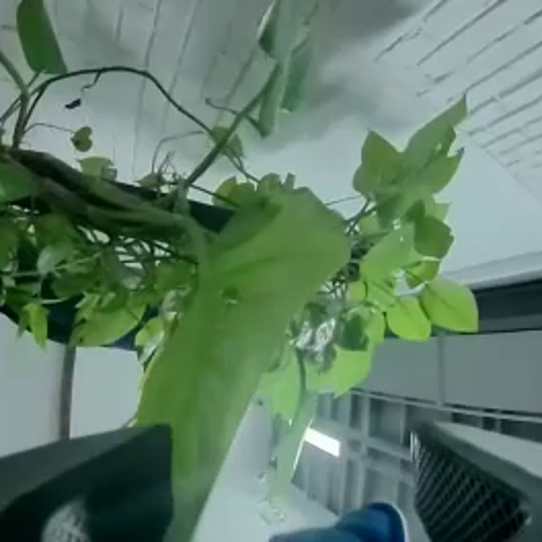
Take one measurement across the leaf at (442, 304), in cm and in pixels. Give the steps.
Physical span ~ 12.2 cm
Edge pixels: (421, 304), (475, 304)
Span in the image = 475 - 421 = 54 px
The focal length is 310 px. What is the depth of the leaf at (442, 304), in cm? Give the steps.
Depth = focal length * physical span / span in the image = 310 * 12.2 / 54 = 70.0 cm
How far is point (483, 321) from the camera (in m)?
2.338
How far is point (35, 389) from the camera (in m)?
3.193
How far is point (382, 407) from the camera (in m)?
3.210
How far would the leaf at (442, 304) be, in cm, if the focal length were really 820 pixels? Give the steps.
Depth = focal length * physical span / span in the image = 820 * 12.2 / 54 = 185.3 cm
